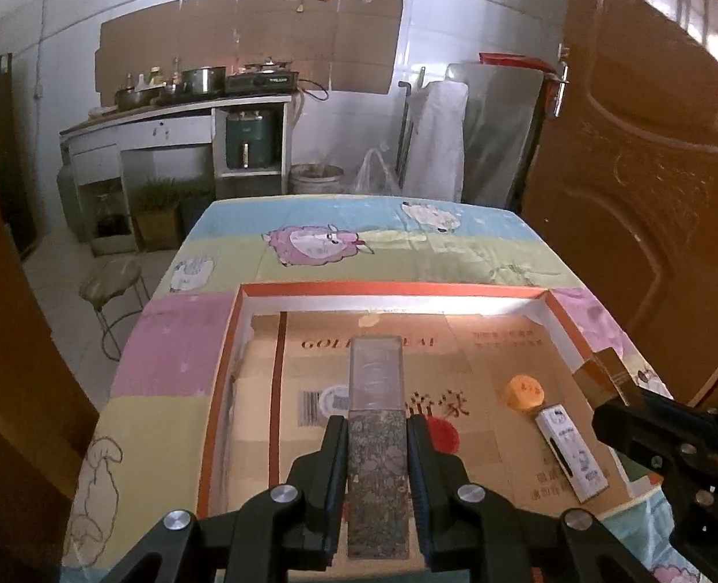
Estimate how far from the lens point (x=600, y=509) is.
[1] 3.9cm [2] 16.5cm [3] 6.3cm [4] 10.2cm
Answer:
2
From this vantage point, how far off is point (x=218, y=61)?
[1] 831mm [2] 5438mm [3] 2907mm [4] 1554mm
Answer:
4
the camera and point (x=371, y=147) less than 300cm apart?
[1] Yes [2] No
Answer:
1
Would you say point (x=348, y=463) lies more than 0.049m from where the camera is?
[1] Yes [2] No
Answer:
1
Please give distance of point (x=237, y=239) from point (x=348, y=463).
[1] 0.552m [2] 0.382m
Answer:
2
